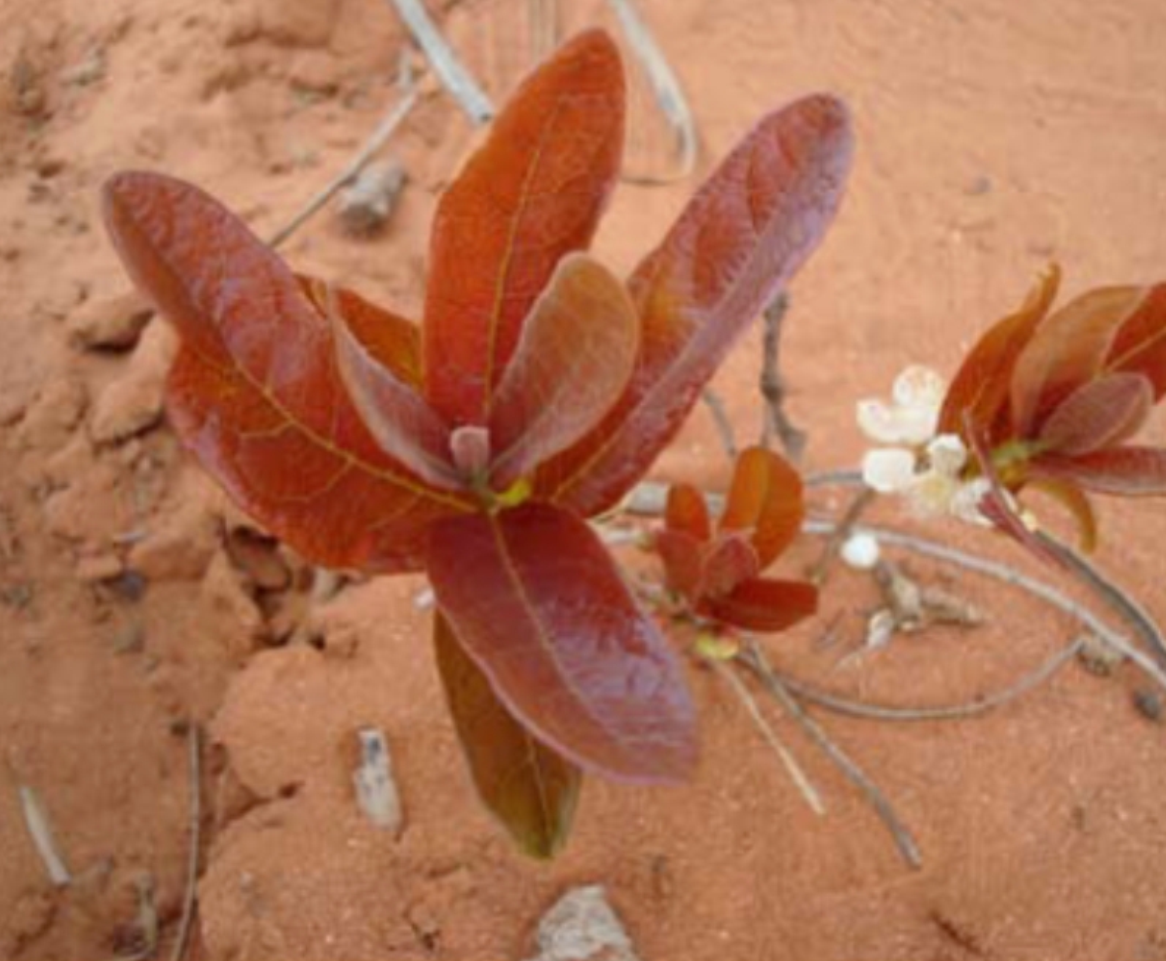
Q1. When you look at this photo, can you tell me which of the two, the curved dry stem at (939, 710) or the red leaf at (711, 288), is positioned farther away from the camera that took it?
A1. curved dry stem

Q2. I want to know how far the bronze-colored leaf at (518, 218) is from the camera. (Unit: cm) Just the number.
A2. 26.5

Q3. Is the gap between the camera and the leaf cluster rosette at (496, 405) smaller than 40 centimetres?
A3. Yep.

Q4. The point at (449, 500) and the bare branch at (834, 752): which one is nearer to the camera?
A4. point at (449, 500)

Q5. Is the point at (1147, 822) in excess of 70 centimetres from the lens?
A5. Nope.

